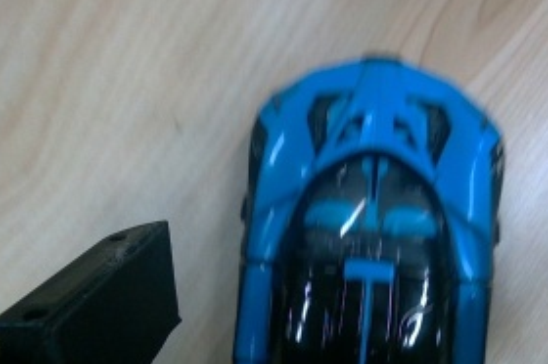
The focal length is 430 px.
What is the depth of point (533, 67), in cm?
13.5
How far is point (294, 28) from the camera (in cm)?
13.9
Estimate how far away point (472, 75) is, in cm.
13.6
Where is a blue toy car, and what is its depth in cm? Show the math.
Location: (368, 210)
Endpoints: (242, 253), (490, 274)
Apparent size = sqrt((490 - 242)**2 + (274 - 253)**2) = 249 px
Real size ~ 6.2 cm
Distance = focal length * real size / apparent size = 430 * 6.2 / 249 = 10.7 cm
